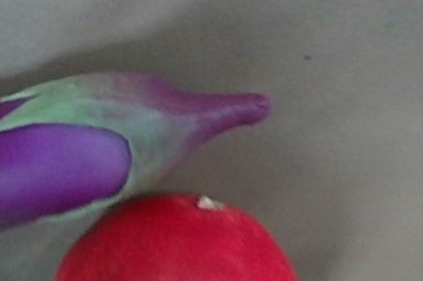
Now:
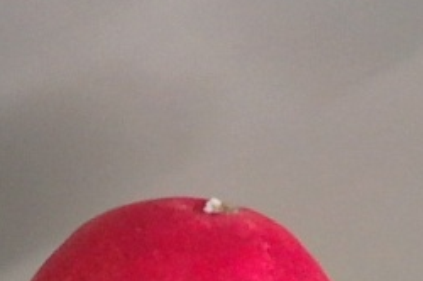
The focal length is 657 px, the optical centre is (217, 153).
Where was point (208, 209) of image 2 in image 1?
moved
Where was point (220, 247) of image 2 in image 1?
moved
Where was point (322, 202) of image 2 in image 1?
out of view
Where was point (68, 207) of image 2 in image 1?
out of view
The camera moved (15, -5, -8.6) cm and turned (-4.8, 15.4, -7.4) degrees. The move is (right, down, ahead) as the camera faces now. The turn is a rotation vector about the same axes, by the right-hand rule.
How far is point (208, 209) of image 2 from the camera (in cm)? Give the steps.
In image 1: it moved, so can't triangulate
Estimated depth ≈ 14.8 cm
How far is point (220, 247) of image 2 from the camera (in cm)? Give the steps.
In image 1: it moved, so can't triangulate
Estimated depth ≈ 13.3 cm
